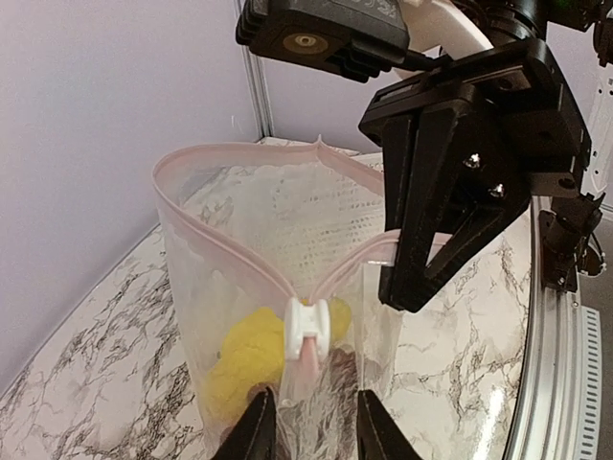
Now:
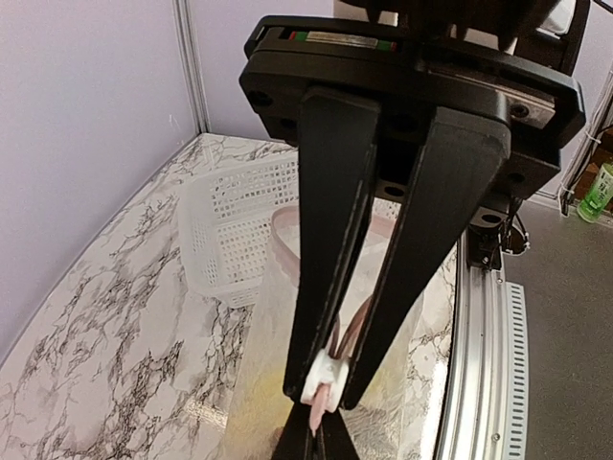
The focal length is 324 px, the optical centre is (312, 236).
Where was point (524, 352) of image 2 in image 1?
[597, 386]
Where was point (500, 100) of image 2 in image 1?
moved
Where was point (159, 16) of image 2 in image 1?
[220, 16]
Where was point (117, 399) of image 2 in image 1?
[149, 402]
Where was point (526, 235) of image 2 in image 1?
[602, 255]
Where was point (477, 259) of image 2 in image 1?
[552, 279]
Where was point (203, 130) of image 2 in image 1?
[266, 134]
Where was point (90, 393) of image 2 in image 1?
[122, 393]
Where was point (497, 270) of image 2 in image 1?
[573, 293]
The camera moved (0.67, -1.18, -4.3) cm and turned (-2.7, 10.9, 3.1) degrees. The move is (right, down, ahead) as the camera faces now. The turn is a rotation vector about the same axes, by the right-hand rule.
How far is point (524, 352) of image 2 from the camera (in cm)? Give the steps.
Same point in image 1: (597, 386)
Lens distortion: too large to triangulate
Estimated depth ≈ 41.5 cm
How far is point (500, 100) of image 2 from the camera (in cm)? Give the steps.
Same point in image 1: it moved, so can't triangulate
Estimated depth ≈ 6.4 cm
